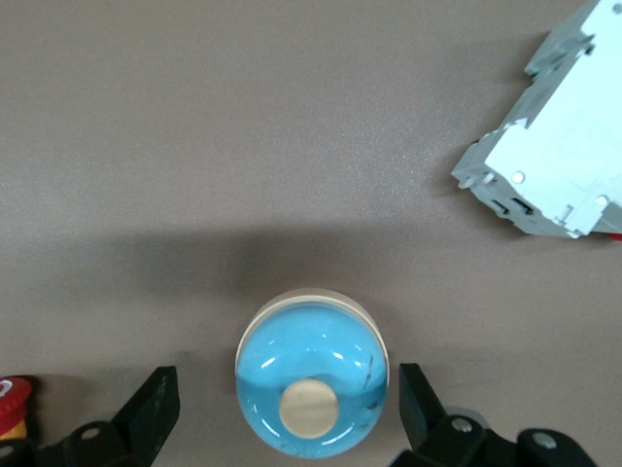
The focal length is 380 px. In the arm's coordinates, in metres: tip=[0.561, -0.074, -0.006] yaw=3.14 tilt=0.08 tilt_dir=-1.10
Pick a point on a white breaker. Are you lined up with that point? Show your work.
White breaker: at (547, 170)
Spot straight below the gripper: (288, 372)
Offset right in the picture: about 0.090 m
Offset up in the picture: about 0.081 m
Picture right, in the arm's axes = (cos(yaw), sin(yaw)) = (cos(3.14), sin(3.14)) = (-1.000, 0.002)
Picture up, in the arm's axes = (-sin(yaw), cos(yaw)) = (-0.002, -1.000)
Move = offset right * picture right + offset up * picture up = 0.090 * (-1.000, 0.002) + 0.081 * (-0.002, -1.000) = (-0.090, -0.081) m
Goal = tip + move = (0.561, -0.074) + (-0.090, -0.081) = (0.471, -0.155) m
Distance to move = sqrt((-0.090)^2 + (-0.081)^2) = 0.121 m
Lined up (within 0.02 m)? 0.121 >= 0.02, so no
